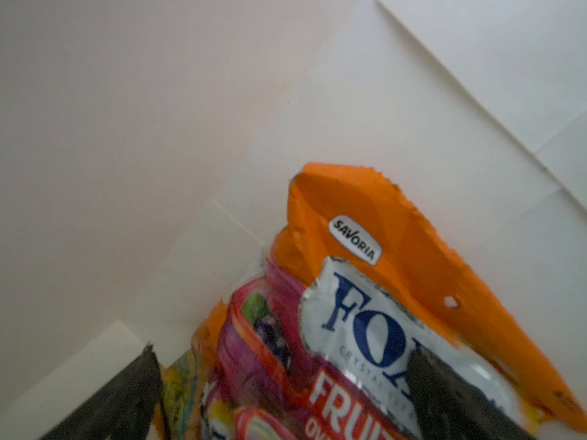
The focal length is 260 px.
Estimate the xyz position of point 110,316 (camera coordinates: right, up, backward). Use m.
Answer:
(-0.134, -0.066, -0.185)

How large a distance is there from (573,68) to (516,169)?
0.057 m

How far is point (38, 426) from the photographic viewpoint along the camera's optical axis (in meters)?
0.187

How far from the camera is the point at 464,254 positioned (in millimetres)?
139

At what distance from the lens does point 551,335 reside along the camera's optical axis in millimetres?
126

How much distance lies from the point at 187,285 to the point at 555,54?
0.247 meters

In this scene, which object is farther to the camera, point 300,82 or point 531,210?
point 300,82

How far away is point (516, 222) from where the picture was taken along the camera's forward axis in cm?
13.5

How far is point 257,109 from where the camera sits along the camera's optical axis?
0.180 metres

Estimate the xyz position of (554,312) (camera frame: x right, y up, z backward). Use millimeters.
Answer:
(124, -41, -127)

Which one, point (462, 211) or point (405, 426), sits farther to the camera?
point (462, 211)

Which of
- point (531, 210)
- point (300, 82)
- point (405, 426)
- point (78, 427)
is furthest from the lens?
point (300, 82)

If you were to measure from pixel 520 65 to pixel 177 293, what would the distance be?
24.1cm

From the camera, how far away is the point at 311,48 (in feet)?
0.576

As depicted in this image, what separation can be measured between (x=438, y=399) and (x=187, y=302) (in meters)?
0.148

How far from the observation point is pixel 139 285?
0.183 meters

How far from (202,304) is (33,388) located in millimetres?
158

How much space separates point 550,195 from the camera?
134 millimetres

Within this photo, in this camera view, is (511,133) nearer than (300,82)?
Yes

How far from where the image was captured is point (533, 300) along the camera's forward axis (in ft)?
0.426

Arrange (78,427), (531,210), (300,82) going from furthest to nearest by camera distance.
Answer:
(300,82), (531,210), (78,427)

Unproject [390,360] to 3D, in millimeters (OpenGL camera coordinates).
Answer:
(34, -47, -93)

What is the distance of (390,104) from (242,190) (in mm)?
106
